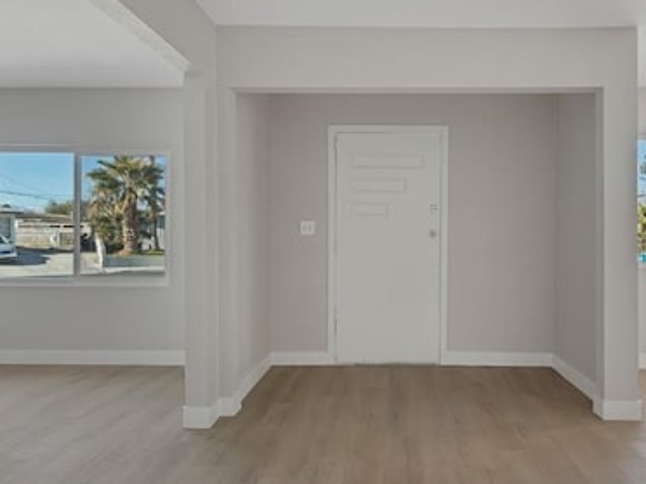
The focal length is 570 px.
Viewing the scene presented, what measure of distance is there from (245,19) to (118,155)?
2404mm

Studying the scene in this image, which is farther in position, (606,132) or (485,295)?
(485,295)

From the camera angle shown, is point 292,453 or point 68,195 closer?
point 292,453

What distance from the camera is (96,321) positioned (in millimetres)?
5750

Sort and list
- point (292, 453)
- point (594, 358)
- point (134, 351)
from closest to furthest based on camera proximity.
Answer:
1. point (292, 453)
2. point (594, 358)
3. point (134, 351)

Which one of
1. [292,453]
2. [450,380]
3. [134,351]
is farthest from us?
[134,351]

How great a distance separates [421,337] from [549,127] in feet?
7.43

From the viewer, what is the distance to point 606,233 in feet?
12.0

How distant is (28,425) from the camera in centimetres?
402

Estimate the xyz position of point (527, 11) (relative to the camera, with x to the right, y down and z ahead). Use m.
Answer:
(1.29, -1.45, 3.46)

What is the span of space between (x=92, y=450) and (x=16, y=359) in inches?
108

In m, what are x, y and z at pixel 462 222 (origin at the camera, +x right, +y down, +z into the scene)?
(1.30, -0.18, 5.14)

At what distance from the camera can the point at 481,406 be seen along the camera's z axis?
401 cm

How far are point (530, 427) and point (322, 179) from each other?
112 inches

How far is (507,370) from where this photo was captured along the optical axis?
496 cm

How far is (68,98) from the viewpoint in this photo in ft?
19.0

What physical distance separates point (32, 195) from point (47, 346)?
1.45m

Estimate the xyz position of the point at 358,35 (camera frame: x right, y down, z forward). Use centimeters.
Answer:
(26, -141, 390)

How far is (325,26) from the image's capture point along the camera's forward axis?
392cm

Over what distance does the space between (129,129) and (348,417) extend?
3.51m

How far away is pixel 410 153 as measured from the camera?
5.20 metres

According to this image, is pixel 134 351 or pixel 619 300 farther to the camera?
pixel 134 351

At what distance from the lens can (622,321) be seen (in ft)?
12.0
